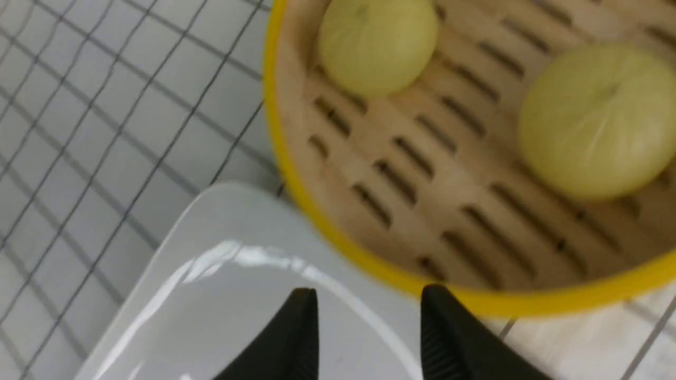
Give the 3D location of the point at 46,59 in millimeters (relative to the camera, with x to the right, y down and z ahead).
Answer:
(-235, -110, 388)

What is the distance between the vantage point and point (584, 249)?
0.192m

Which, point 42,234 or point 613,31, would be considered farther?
point 42,234

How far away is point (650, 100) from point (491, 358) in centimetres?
13.7

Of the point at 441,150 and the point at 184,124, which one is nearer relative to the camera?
the point at 441,150

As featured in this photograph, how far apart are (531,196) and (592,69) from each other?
5.6cm

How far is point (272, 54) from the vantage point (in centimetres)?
23.8

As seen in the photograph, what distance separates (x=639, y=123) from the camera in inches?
6.51

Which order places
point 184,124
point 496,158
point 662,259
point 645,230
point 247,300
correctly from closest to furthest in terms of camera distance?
point 662,259 → point 645,230 → point 496,158 → point 247,300 → point 184,124

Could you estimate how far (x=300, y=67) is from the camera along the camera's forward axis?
257mm

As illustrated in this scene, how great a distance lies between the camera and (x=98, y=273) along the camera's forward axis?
315mm

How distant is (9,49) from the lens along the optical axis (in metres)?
0.414

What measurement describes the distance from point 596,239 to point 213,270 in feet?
0.642

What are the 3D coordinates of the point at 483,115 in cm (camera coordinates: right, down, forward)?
(6.8, -3.7, 22.3)

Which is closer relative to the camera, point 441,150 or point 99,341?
point 441,150

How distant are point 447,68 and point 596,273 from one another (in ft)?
0.379

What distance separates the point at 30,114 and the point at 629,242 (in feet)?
1.356

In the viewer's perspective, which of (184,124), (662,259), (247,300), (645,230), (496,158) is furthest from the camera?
(184,124)

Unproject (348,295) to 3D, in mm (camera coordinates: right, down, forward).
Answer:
(6, 50, 240)

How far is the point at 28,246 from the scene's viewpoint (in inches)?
13.70

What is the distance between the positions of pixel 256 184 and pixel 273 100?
0.063 meters

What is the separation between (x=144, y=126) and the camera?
32.6 cm

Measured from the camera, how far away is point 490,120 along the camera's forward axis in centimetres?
22.1
